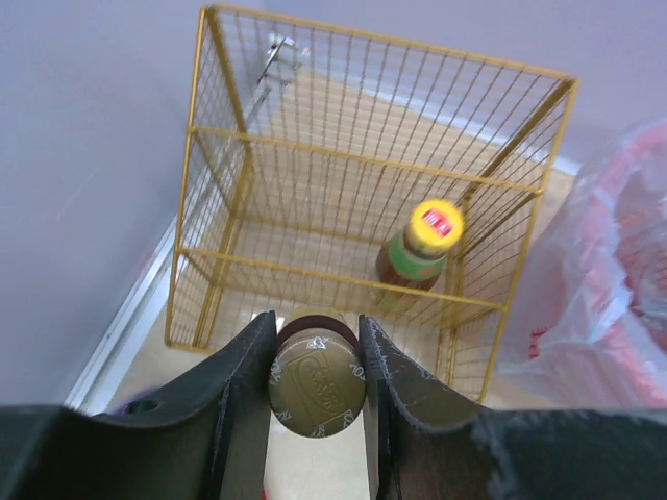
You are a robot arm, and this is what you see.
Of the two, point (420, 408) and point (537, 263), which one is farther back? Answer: point (537, 263)
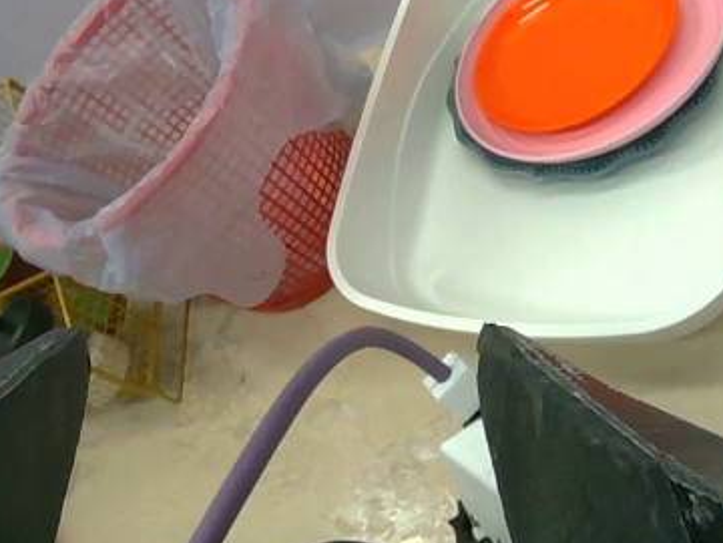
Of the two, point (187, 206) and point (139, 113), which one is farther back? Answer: point (139, 113)
